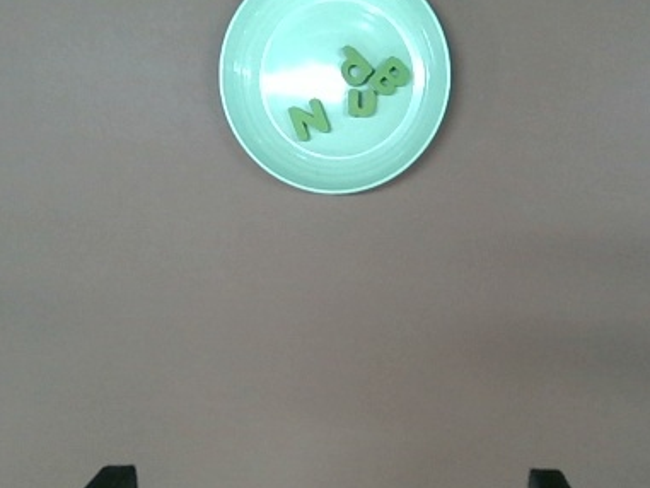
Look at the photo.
What's the z-distance of the green letters seen at 355,92 from the camera? [meters] Format: JSON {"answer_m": 0.586}
Give me the range from the camera to pixel 529,212. [meters] Format: JSON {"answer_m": 0.585}
camera to pixel 249,318 distance pls
[meters] Format: JSON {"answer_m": 0.634}
Length of the straight line joining the green letters seen at 355,92 and pixel 630,243? [meters] Format: JSON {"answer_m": 0.281}
